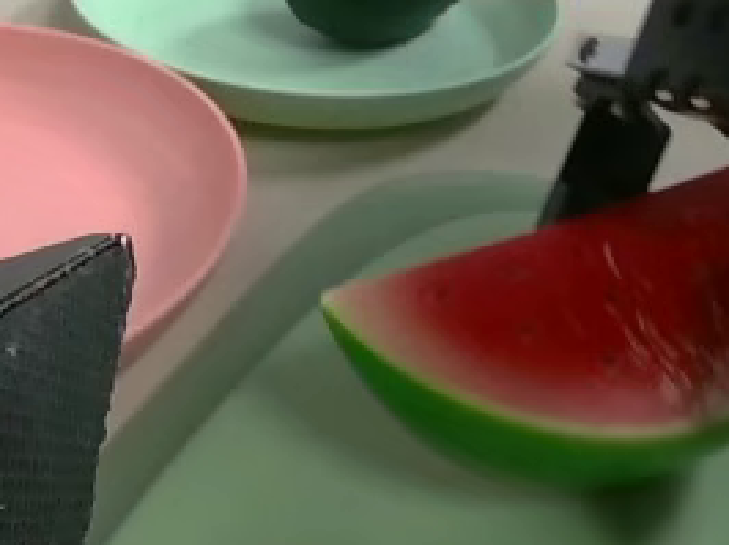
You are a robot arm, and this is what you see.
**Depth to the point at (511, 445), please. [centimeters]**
Approximately 21.3 centimeters

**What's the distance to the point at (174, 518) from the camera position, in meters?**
Approximately 0.233 meters

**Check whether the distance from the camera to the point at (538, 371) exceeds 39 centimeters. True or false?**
False

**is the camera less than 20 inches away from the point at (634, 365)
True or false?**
True

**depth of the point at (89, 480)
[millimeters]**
Approximately 91 millimeters

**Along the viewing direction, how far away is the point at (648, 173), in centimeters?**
Approximately 27.3 centimeters

